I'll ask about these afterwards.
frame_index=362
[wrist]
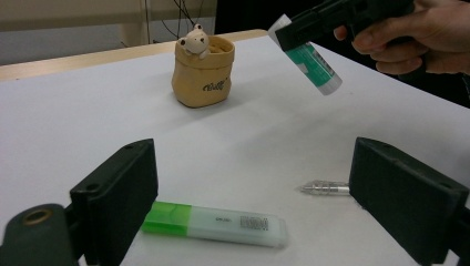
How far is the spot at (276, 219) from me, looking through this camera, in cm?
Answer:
20.4 centimeters
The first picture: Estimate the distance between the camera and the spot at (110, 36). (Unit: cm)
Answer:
216.3 centimeters
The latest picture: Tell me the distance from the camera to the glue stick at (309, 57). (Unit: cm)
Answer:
24.9 centimeters
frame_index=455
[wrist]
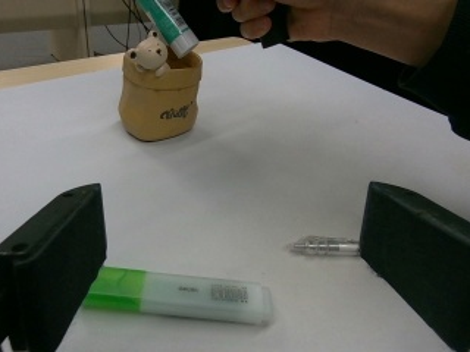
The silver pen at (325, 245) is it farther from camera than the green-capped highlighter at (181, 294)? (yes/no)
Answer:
yes
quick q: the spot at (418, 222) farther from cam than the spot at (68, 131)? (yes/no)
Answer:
no
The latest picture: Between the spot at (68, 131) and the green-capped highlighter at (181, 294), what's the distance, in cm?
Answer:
22.0 centimeters
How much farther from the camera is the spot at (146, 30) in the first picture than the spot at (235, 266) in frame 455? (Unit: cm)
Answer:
139.3 centimeters
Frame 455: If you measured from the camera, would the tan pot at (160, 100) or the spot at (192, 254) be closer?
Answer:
the spot at (192, 254)
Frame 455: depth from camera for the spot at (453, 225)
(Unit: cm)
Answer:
7.7 centimeters
